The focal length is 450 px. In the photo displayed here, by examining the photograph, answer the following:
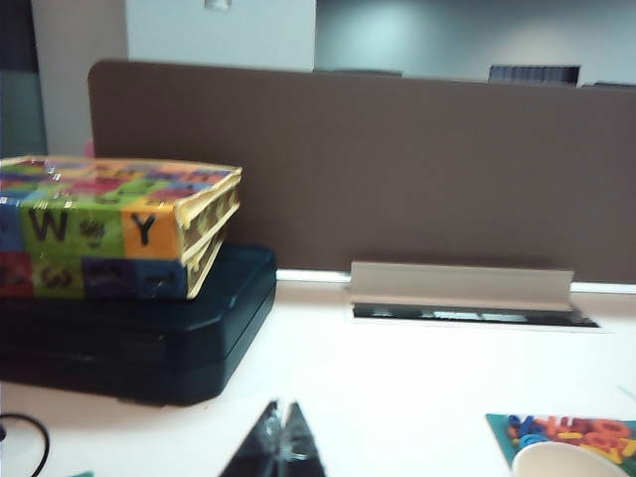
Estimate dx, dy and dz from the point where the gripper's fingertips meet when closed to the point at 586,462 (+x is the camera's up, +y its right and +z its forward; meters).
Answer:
(-0.111, 0.183, 0.206)

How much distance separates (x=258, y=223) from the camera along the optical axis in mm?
749

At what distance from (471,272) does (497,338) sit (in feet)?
0.465

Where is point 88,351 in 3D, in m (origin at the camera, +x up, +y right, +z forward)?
(-0.111, -0.237, 0.453)

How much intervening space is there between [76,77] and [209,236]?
204.7 centimetres

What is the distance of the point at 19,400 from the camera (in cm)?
45.6

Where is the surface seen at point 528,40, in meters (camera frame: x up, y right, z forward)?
(2.202, 2.223, 5.002)

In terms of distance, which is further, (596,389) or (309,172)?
(309,172)

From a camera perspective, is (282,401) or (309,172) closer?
(282,401)

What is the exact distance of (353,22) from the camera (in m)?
5.177

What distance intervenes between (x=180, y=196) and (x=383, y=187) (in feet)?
1.150

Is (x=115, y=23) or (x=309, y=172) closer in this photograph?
(x=309, y=172)

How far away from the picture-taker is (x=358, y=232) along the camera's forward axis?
0.758 meters

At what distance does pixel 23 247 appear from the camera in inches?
17.76

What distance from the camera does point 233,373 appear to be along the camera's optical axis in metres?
0.511

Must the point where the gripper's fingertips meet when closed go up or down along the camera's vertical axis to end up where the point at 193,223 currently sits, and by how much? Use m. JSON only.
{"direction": "up", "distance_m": 0.056}

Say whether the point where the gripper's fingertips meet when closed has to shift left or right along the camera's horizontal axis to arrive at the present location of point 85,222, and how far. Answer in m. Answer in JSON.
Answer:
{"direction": "left", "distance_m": 0.224}

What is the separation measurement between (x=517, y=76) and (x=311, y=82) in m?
3.930

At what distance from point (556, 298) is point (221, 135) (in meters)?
0.610

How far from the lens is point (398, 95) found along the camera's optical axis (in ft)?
2.266

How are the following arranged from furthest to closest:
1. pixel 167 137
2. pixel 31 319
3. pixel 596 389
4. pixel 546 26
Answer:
pixel 546 26, pixel 167 137, pixel 596 389, pixel 31 319

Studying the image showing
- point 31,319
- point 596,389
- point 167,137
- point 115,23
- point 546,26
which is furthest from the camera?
point 546,26

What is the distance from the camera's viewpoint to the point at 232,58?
6.763 ft

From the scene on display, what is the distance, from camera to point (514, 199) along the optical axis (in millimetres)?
745

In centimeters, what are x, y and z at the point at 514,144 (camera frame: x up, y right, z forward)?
(15.1, 29.7, 71.7)

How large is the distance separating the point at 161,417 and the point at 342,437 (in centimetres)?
17.8

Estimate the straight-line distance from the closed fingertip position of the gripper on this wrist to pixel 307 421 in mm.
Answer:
381
